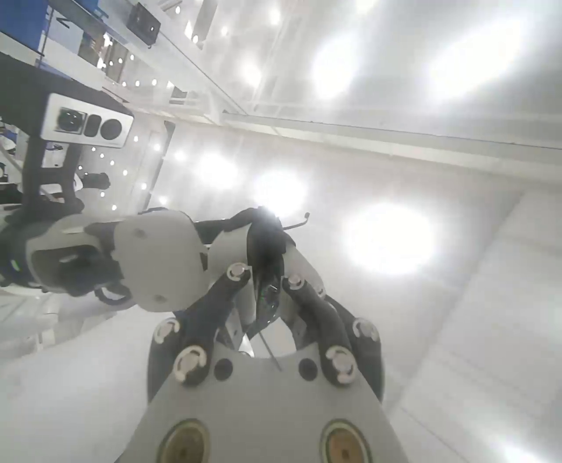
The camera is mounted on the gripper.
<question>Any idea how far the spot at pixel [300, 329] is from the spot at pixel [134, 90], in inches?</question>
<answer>281.0</answer>
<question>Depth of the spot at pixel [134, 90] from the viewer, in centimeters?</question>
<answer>508.6</answer>
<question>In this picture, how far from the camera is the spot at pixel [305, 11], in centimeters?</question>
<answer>294.0</answer>
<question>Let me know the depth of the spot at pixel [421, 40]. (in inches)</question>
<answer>78.0</answer>
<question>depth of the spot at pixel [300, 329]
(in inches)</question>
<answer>3.5</answer>
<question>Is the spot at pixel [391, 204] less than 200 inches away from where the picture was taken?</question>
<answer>Yes</answer>
